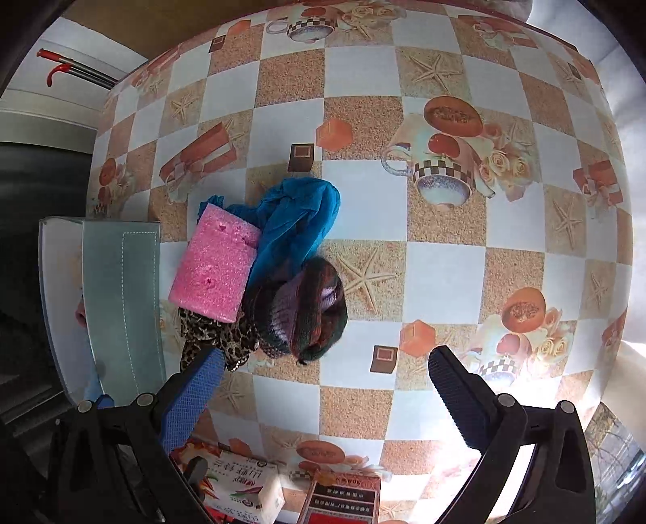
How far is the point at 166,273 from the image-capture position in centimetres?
22.5

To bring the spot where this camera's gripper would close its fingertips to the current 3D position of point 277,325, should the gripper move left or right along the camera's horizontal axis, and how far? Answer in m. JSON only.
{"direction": "left", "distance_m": 0.031}

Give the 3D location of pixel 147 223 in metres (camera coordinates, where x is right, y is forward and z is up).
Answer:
(-0.177, 0.198, 0.051)

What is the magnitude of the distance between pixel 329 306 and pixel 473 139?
0.176 meters

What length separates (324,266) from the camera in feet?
0.513

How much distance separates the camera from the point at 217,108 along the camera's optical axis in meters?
0.191

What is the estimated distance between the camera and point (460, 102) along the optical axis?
0.494 ft

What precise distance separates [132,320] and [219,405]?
0.433ft

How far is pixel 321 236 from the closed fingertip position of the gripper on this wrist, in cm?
6.6

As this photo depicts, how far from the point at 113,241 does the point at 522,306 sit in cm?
35.8

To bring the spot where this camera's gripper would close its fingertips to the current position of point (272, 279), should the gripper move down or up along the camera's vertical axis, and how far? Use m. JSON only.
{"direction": "up", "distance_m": 0.034}

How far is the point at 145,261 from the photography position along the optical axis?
0.668ft

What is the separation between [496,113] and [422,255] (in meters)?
0.152

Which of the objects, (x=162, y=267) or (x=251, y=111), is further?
(x=162, y=267)

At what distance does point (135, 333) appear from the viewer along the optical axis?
0.195 meters

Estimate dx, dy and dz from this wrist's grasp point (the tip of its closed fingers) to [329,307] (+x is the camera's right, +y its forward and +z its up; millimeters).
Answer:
(1, 23, 17)

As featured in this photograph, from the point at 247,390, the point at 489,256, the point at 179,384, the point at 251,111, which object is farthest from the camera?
the point at 247,390

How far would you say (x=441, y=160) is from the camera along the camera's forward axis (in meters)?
0.163

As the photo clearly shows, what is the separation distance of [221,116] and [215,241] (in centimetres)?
14.3

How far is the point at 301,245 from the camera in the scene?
0.521ft

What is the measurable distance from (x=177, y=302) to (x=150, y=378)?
0.171 m

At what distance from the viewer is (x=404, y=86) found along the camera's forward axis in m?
0.158

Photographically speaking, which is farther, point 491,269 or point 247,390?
point 247,390

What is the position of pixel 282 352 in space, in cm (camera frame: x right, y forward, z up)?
(-3.0, 16.6, -5.4)

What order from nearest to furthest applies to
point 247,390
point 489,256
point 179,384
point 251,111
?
point 179,384 < point 489,256 < point 251,111 < point 247,390

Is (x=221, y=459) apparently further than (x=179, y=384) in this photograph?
Yes

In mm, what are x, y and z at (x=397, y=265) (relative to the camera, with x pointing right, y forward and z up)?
(54, 181, 8)
